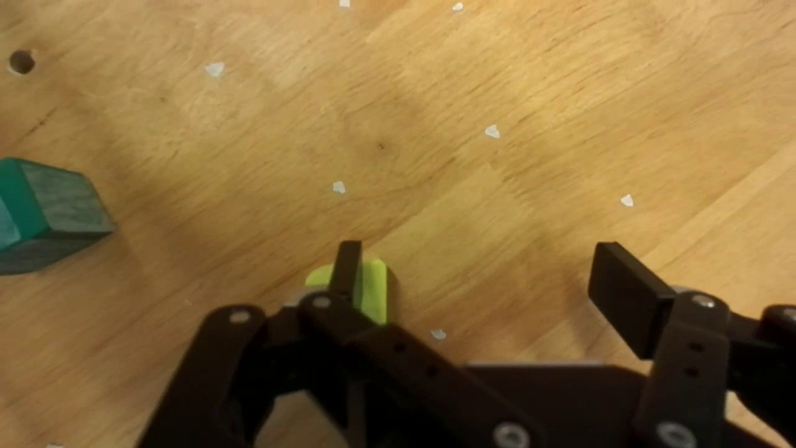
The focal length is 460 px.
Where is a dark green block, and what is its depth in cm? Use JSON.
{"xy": [53, 215], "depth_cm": 15.3}
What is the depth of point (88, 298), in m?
0.18
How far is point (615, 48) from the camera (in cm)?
20.8
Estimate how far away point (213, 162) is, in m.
0.19
